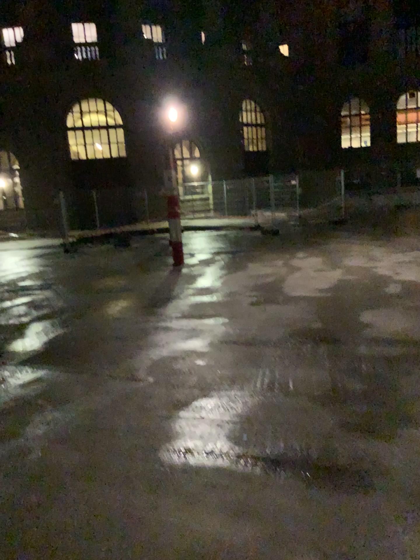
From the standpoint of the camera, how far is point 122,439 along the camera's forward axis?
9.06ft

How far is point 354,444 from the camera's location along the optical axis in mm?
2547

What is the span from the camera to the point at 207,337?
4.70 metres

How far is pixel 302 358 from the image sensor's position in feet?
12.9

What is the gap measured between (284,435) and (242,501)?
0.64m

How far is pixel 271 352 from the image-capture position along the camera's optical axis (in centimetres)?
415

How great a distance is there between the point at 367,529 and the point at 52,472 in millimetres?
1583

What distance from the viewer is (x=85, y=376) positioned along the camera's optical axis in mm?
3830

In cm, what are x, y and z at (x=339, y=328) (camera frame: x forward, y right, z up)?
(466, 130, -54)

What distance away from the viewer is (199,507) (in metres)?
2.10

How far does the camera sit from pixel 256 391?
3324 mm

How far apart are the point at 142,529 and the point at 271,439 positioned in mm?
934

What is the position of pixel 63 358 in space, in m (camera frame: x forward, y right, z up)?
(4.33, -1.35, -0.79)

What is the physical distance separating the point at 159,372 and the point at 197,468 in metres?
1.46

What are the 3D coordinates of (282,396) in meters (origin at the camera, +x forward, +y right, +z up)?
(3.22, 0.51, -0.84)

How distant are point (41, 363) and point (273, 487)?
2748 mm

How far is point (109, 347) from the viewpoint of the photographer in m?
4.57

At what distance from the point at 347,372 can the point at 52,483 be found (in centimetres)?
222
